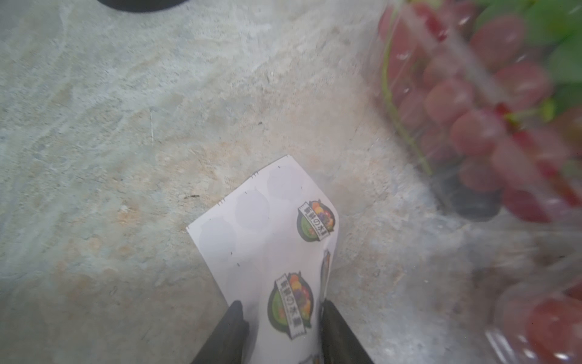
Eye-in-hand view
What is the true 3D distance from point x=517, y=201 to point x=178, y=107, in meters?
0.177 m
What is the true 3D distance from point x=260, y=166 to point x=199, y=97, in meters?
0.063 m
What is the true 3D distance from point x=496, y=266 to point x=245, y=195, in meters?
0.142 m
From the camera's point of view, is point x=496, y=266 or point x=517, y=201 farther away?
point x=496, y=266
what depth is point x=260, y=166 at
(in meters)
0.123 m
